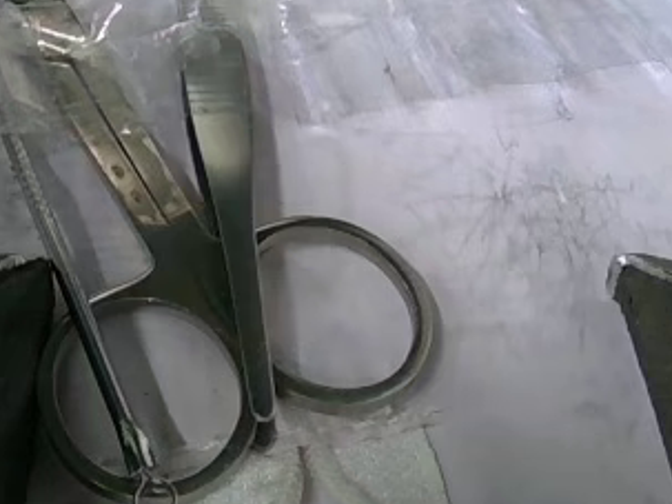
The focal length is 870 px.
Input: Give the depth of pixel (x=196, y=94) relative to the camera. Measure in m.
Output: about 0.116 metres
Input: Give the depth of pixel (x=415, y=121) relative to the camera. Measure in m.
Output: about 0.123 metres
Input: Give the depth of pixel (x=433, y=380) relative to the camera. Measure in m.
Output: about 0.097 metres
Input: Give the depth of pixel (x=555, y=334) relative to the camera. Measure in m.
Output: about 0.102 metres
